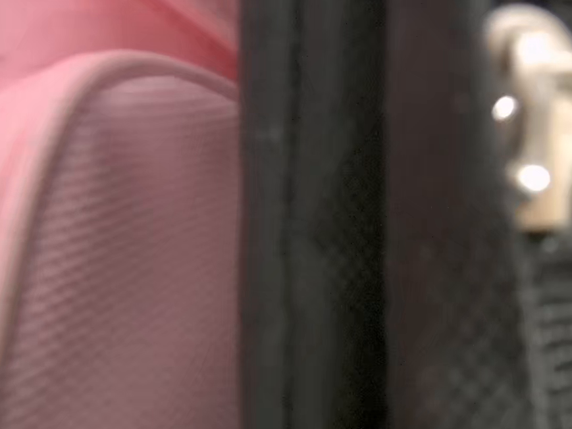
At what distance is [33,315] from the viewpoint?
0.072 meters

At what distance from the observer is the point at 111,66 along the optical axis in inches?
3.10

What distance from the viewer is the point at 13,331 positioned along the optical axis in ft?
0.232

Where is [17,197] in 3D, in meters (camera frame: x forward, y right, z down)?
(0.071, -0.033, -0.002)

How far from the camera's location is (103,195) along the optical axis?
7.9 cm

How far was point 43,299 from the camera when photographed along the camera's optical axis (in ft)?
0.239

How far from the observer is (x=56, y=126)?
74 millimetres

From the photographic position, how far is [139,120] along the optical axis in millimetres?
83

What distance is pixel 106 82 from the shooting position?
7.8 cm

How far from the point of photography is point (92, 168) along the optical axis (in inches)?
3.06
